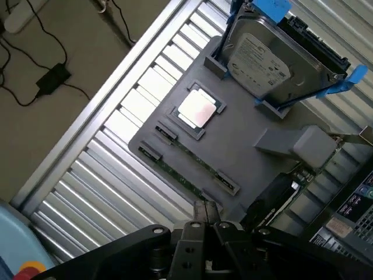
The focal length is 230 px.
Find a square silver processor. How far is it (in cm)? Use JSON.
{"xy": [197, 108], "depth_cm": 31.4}
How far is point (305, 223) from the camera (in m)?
0.343
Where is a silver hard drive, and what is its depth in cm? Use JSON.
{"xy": [265, 59], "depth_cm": 22.0}
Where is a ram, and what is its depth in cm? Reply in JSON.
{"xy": [176, 174], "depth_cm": 32.8}
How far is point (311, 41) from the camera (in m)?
0.178
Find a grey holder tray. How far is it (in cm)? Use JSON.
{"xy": [244, 125], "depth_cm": 32.7}
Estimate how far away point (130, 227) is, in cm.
34.6
